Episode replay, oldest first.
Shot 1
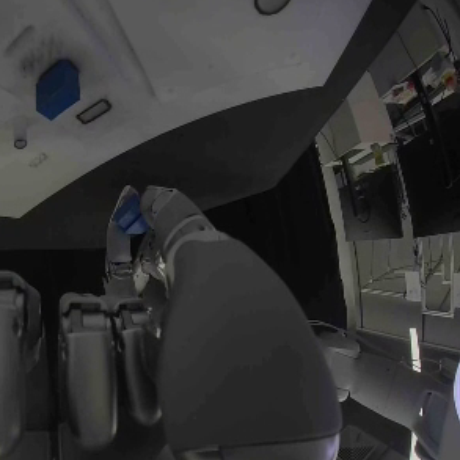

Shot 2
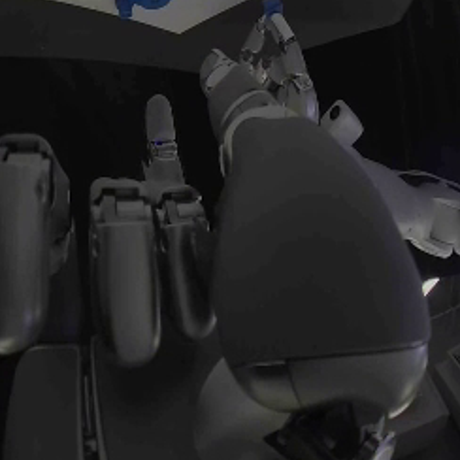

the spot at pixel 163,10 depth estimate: 28.1 cm
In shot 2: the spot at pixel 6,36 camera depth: 19.9 cm
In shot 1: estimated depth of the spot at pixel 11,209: 16.3 cm
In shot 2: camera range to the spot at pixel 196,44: 45.0 cm
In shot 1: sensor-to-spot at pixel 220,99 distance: 18.4 cm
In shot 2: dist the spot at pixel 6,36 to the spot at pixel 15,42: 2.3 cm
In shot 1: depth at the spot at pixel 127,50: 9.7 cm
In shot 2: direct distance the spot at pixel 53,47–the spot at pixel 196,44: 27.9 cm
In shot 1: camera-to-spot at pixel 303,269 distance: 142.8 cm
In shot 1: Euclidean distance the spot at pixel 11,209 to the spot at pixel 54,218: 9.4 cm
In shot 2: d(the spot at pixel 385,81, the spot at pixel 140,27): 143.9 cm
